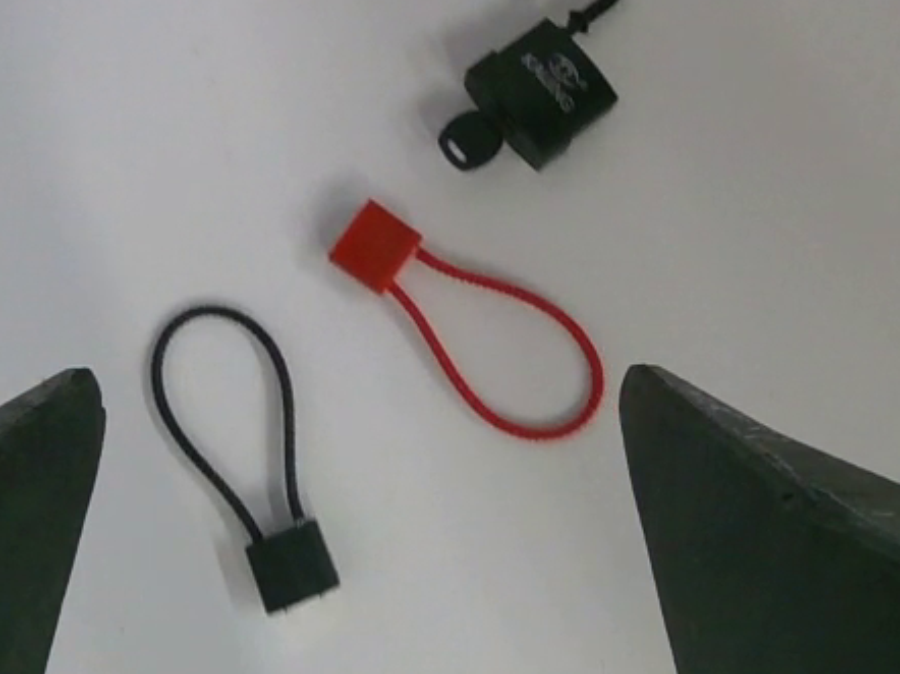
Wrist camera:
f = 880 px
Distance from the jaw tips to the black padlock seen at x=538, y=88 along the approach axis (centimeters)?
23.7 cm.
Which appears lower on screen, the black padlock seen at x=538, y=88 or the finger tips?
The finger tips.
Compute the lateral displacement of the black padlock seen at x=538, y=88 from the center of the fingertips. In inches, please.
Right 3.1 in.
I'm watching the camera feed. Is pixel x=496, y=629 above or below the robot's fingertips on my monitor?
Below.
